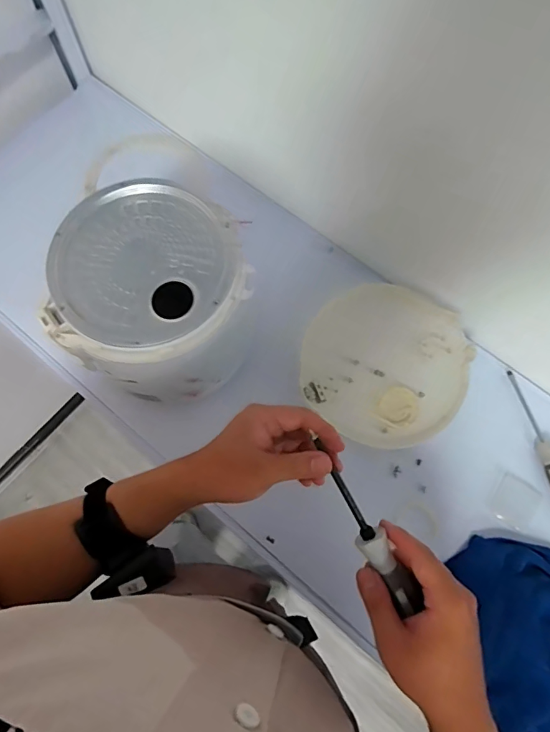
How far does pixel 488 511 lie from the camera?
568mm

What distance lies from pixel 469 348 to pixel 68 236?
1.579 feet

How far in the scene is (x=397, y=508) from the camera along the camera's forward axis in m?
0.56

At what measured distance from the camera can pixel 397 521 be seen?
55.2cm

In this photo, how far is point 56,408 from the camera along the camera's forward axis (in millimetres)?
1497

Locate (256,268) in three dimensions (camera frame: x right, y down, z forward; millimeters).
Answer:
(-26, -134, 650)

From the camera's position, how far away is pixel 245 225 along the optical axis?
2.256 ft

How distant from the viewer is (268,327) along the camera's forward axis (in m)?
0.61

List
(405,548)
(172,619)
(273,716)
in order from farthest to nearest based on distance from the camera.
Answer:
(405,548) → (172,619) → (273,716)

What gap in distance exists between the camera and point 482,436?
1.928ft

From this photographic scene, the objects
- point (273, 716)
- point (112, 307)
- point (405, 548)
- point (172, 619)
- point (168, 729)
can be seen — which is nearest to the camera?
point (168, 729)

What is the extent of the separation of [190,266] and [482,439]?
16.52 inches

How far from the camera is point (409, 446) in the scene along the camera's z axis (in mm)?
563

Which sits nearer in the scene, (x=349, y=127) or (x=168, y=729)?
(x=168, y=729)

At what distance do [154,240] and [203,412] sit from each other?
21.3 cm

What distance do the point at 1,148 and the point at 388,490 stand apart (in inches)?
32.27

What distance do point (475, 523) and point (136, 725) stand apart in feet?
1.55

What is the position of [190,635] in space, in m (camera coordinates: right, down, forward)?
(-0.058, 0.184, 0.293)

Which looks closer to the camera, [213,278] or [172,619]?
[172,619]

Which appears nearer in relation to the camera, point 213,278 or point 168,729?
point 168,729

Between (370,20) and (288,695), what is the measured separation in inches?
31.40

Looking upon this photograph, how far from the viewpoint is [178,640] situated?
0.28m

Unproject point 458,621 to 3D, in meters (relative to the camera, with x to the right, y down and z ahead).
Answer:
(0.135, 0.188, 0.325)
